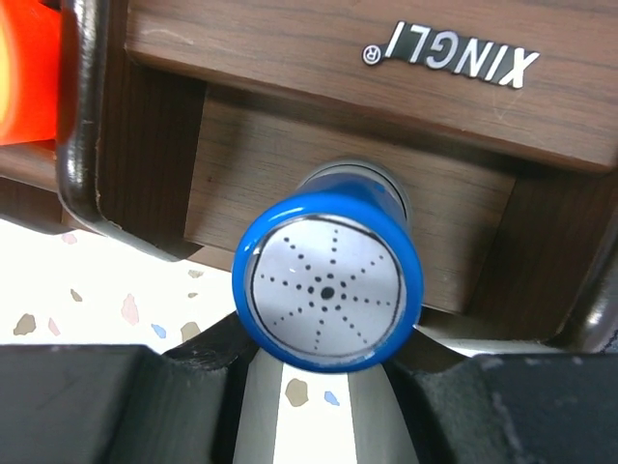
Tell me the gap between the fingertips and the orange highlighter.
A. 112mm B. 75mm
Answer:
A
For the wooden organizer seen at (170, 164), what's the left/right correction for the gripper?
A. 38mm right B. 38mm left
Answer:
B
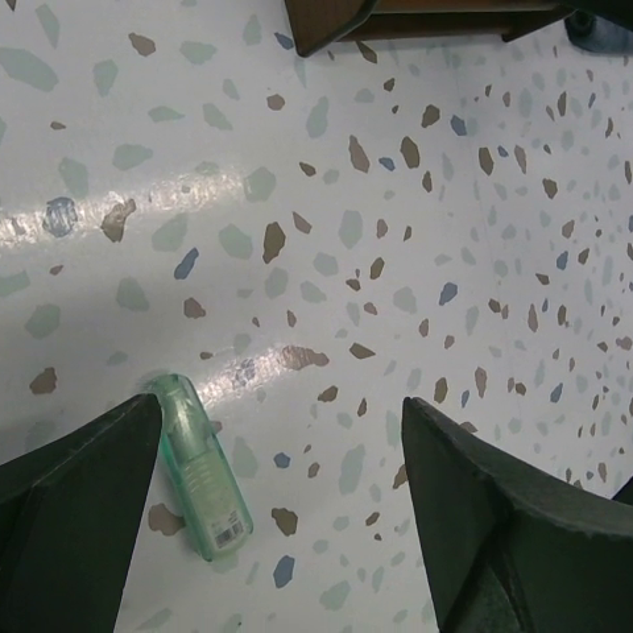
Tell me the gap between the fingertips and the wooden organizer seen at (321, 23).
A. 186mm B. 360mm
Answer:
A
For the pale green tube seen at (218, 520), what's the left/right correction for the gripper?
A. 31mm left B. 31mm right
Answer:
A
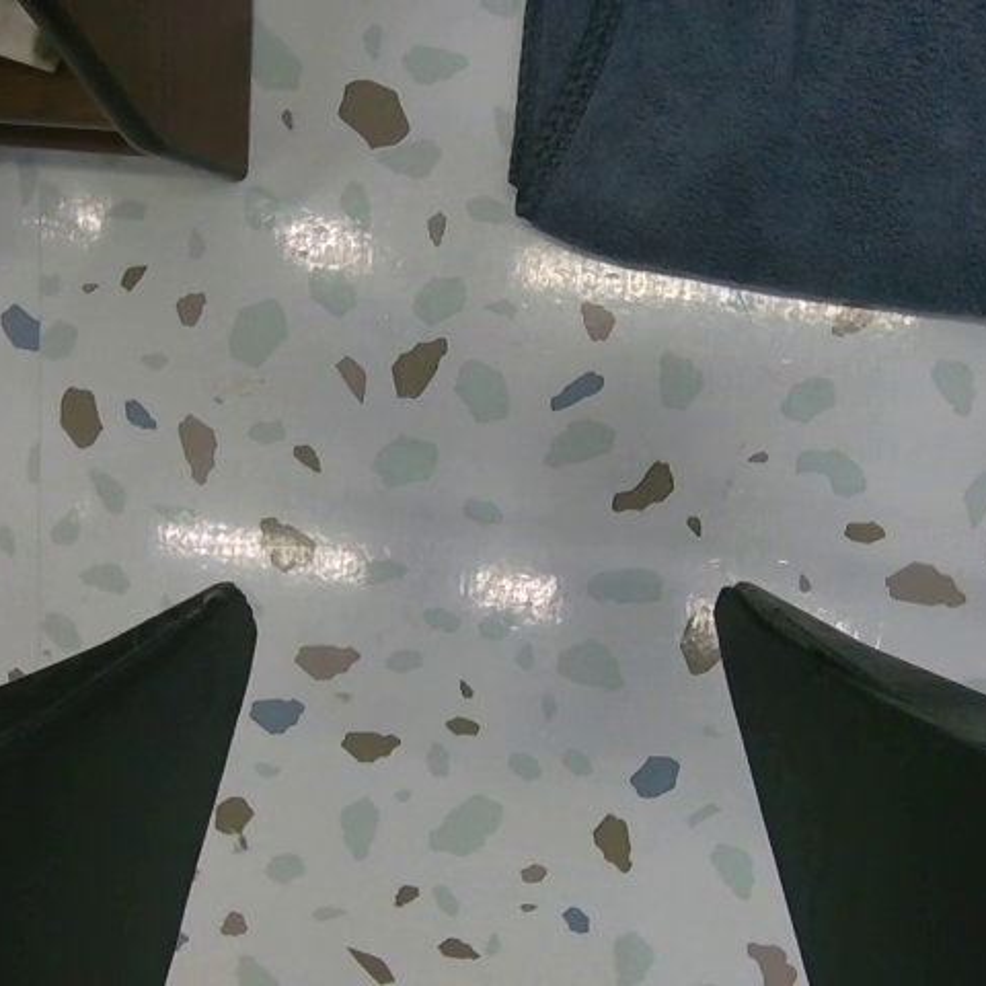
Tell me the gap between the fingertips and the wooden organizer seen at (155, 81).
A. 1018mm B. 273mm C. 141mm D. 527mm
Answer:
C
